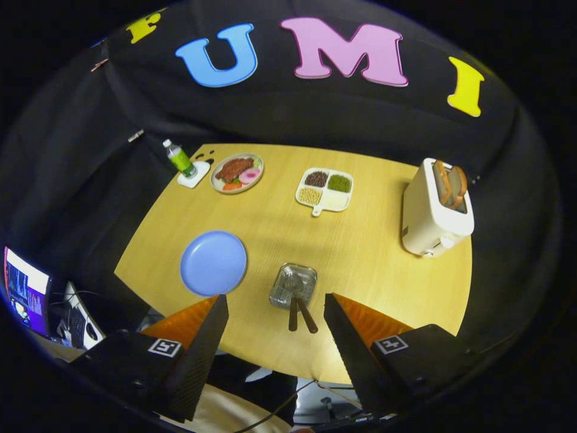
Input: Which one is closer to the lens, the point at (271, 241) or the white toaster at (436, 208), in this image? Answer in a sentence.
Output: Measured from the camera, the closer of the point at (271, 241) and the white toaster at (436, 208) is the white toaster at (436, 208).
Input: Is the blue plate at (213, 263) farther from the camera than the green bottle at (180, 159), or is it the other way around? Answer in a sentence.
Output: Checking the blue plate at (213, 263) against the green bottle at (180, 159), the farther from the camera turns out to be the green bottle.
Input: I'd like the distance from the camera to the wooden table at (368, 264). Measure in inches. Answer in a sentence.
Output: The range from the camera to the wooden table at (368, 264) is 16 inches.
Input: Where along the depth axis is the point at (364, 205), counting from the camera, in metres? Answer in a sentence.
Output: The point at (364, 205) is at a depth of 0.51 metres.
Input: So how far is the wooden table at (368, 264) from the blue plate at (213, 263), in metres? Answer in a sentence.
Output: The vector from the wooden table at (368, 264) to the blue plate at (213, 263) has a length of 0.39 metres.
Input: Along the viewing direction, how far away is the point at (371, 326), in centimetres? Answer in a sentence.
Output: The camera is separated from the point at (371, 326) by 9 centimetres.
